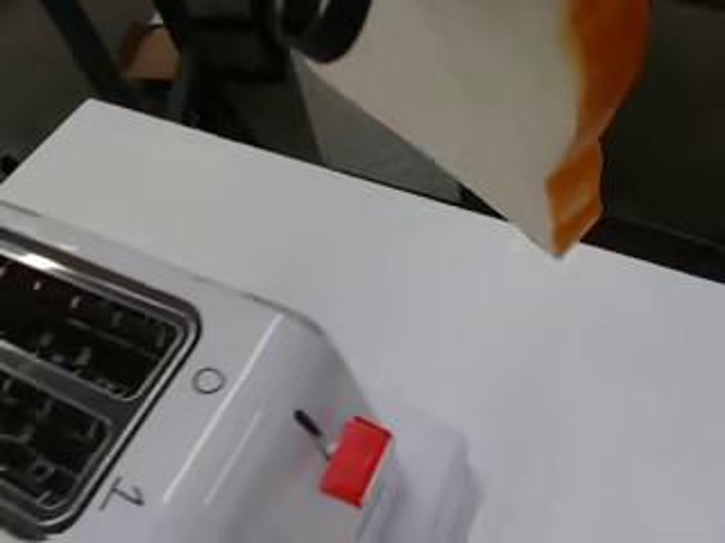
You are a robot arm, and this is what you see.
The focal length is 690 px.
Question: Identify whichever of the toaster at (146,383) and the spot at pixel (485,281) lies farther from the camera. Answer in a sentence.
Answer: Measured from the camera, the farther of the toaster at (146,383) and the spot at pixel (485,281) is the spot at pixel (485,281).

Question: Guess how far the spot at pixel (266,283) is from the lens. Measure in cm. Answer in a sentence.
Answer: The depth of the spot at pixel (266,283) is 58.6cm.

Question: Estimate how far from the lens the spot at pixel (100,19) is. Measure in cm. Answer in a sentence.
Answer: The z-distance from the camera to the spot at pixel (100,19) is 190.1cm.

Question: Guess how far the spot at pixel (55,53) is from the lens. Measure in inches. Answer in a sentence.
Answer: The range from the camera to the spot at pixel (55,53) is 73.5in.

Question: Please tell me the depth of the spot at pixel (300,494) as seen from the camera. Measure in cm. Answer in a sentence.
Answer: The spot at pixel (300,494) appears at a camera distance of 28.3cm.

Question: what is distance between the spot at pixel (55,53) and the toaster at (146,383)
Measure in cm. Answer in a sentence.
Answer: The segment joining the spot at pixel (55,53) and the toaster at (146,383) has a length of 186.8cm.

